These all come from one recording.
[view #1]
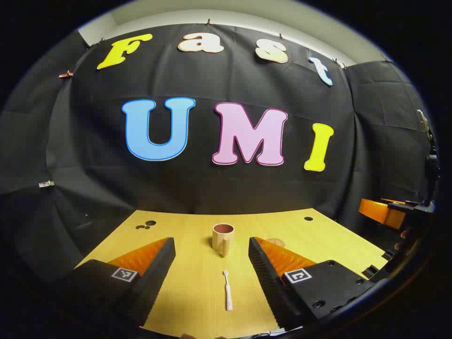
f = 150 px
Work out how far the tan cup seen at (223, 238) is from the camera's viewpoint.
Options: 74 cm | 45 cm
45 cm
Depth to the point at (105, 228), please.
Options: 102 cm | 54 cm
54 cm
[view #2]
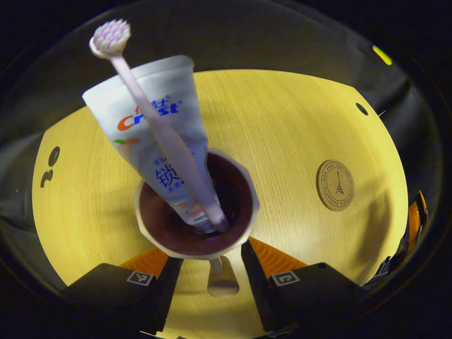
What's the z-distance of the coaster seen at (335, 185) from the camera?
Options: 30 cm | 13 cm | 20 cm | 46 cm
20 cm
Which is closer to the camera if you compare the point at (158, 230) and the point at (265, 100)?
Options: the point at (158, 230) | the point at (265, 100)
the point at (158, 230)
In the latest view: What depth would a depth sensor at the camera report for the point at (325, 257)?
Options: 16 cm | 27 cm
16 cm
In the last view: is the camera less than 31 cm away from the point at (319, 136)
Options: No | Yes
Yes
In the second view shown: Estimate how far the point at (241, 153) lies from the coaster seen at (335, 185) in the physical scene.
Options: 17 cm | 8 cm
17 cm
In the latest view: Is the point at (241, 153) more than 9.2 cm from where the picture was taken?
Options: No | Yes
Yes
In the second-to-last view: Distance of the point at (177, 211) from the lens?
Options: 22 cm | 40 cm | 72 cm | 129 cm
72 cm
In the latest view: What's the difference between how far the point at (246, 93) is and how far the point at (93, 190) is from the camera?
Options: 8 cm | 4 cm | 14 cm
8 cm
